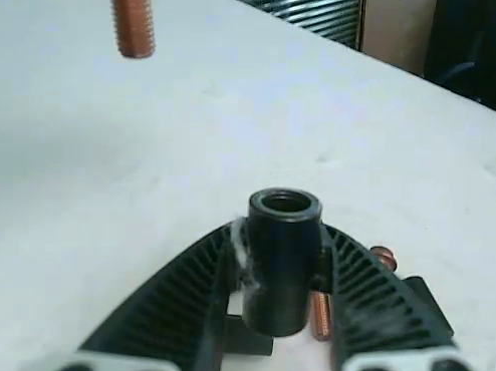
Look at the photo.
Q1. What does the short black cylindrical sleeve measure across?
A1. My estimate is 18mm.

Q2. Let me know the length of the short black cylindrical sleeve.
A2. About 41mm, I think.

